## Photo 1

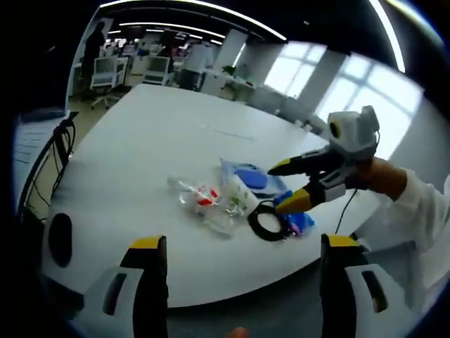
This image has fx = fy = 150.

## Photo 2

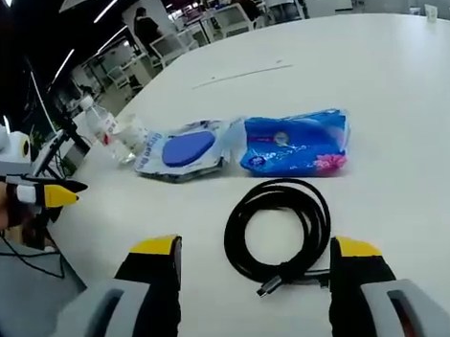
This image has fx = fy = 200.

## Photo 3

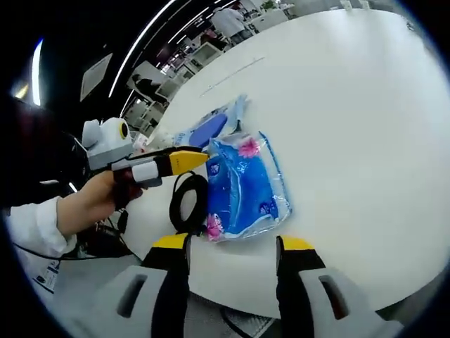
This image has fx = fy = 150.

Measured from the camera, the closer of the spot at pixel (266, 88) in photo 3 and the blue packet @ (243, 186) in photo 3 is the blue packet @ (243, 186) in photo 3.
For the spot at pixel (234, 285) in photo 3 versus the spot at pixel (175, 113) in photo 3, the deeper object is the spot at pixel (175, 113) in photo 3.
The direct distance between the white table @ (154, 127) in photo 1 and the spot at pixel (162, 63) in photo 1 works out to 2.33 m.
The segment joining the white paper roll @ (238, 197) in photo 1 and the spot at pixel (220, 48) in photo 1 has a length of 5.93 m.
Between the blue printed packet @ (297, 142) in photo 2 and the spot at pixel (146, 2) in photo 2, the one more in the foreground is the blue printed packet @ (297, 142) in photo 2.
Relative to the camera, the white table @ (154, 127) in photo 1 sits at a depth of 0.46 m.
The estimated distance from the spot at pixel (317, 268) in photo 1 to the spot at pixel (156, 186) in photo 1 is 0.45 m.
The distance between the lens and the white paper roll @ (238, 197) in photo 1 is 0.31 m.
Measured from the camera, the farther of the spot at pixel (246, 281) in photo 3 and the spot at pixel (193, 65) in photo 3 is the spot at pixel (193, 65) in photo 3.
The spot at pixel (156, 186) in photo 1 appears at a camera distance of 0.30 m.
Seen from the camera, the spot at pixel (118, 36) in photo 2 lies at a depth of 4.23 m.
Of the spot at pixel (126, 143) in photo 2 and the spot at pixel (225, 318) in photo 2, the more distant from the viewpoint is the spot at pixel (126, 143) in photo 2.
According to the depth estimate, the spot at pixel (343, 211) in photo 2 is 0.17 m from the camera.
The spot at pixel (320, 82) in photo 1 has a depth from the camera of 2.44 m.
